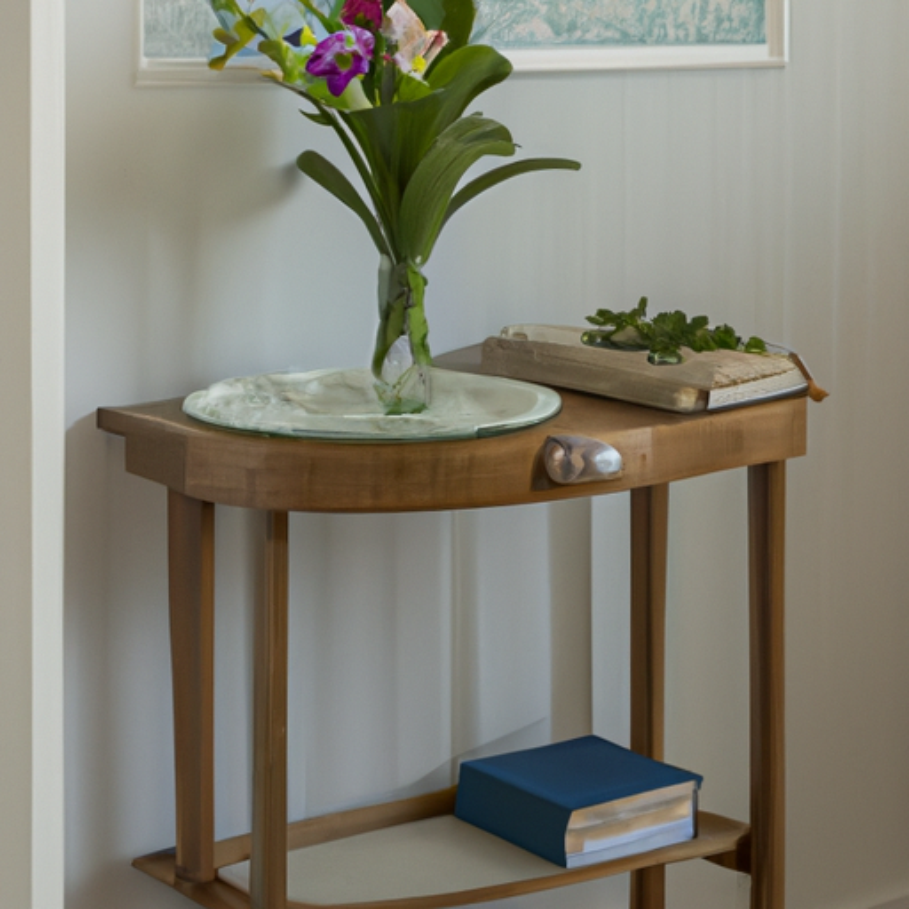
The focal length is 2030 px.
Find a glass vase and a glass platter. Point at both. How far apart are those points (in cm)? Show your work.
Glass vase: at (402, 339), depth ≈ 188.4 cm
Glass platter: at (364, 411), depth ≈ 189.4 cm
Difference across the image ≈ 7.4 cm
Depth difference = 189.4 - 188.4 = 1.0 cm
Straight-line distance = √(difference across the image² + depth difference²) = √(7.4² + 1.0²) = 7.5 cm
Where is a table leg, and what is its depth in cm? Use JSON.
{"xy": [192, 679], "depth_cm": 196.7}
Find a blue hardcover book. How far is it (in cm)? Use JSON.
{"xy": [579, 801], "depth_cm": 199.9}
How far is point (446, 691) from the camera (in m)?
2.23
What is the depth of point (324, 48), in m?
1.77
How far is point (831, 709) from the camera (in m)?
2.56
